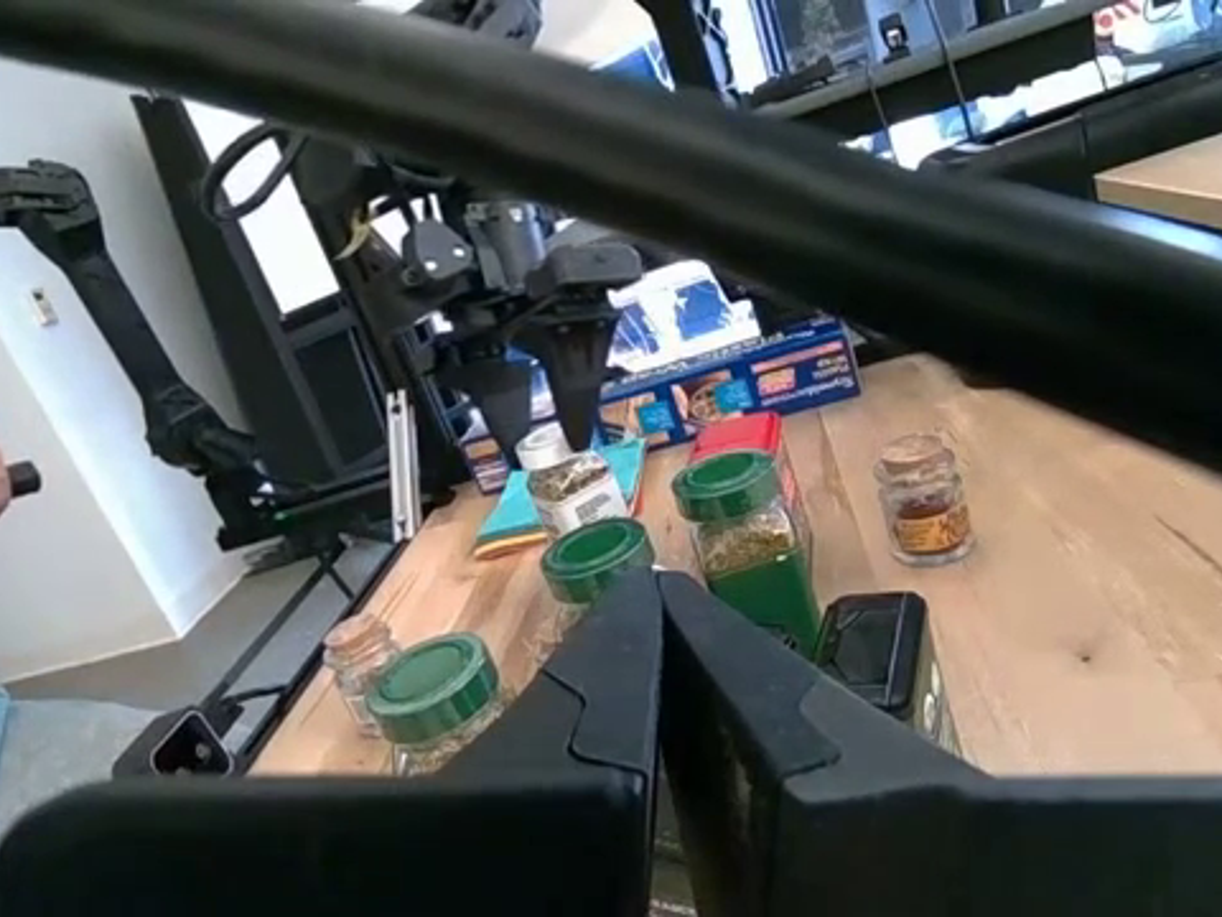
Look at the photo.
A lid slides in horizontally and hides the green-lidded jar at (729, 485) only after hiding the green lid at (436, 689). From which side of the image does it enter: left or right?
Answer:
left
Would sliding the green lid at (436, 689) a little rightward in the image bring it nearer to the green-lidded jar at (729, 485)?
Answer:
yes
